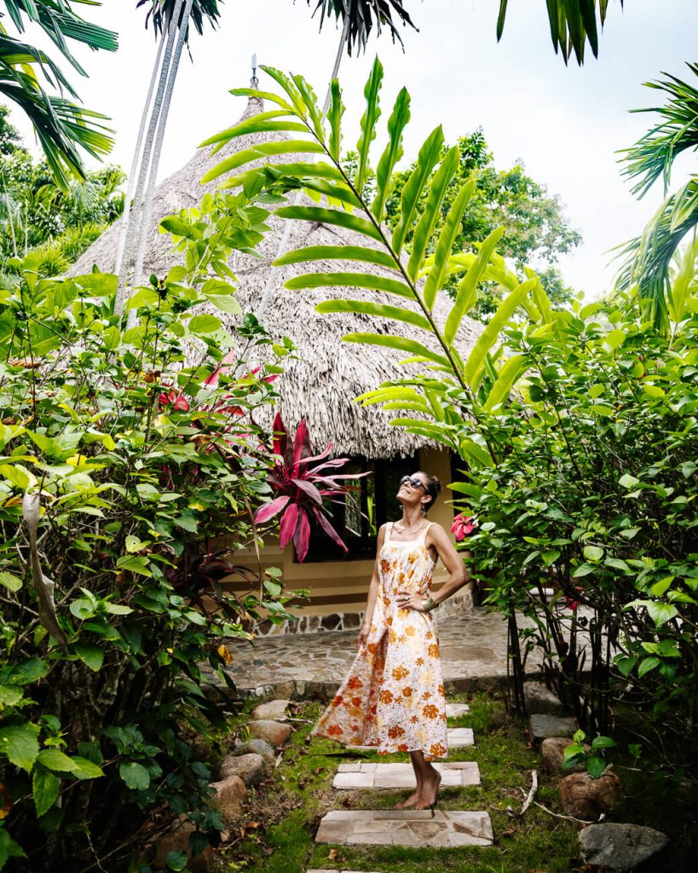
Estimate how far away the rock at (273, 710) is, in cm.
393.4
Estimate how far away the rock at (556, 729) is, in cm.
326.8
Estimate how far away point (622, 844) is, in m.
2.10
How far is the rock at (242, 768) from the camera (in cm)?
298.8
